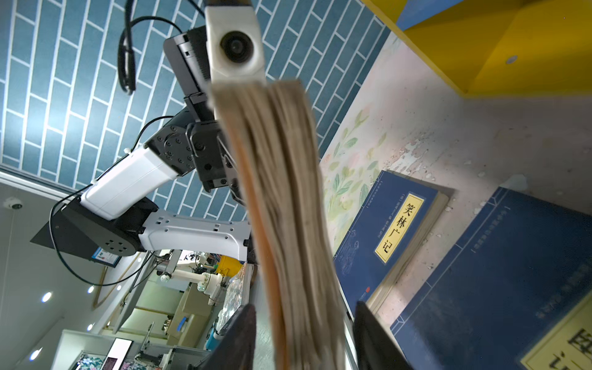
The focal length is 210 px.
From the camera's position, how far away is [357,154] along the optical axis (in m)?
0.472

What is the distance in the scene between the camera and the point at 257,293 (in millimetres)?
689

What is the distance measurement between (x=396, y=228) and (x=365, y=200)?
0.306 ft

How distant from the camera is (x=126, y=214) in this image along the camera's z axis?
354mm

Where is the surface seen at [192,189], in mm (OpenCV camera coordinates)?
(-352, -12, 677)

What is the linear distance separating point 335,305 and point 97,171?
0.815 m

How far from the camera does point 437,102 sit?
0.325 m

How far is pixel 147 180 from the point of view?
0.290 metres

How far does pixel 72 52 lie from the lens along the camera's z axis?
50.4 cm

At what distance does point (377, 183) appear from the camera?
1.181ft

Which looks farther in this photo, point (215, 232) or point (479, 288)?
point (215, 232)

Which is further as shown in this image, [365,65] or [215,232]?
[365,65]

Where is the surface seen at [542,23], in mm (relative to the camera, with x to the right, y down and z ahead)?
(257, -170, 223)

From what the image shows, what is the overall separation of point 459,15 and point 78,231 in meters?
0.580

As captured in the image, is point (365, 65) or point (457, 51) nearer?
point (457, 51)

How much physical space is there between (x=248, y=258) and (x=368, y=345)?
0.355 metres

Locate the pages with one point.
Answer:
[281,192]

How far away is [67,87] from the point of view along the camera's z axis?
52.6 centimetres
